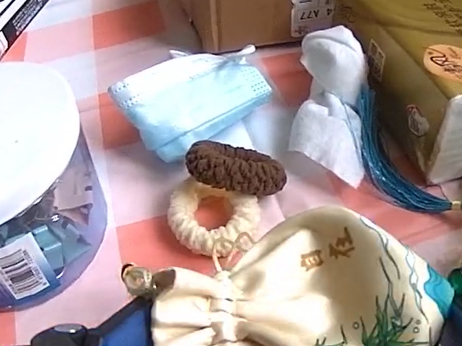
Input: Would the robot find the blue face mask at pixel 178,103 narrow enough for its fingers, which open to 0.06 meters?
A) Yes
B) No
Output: A) Yes
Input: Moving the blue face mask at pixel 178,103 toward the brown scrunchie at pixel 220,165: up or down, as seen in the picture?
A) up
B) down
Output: B) down
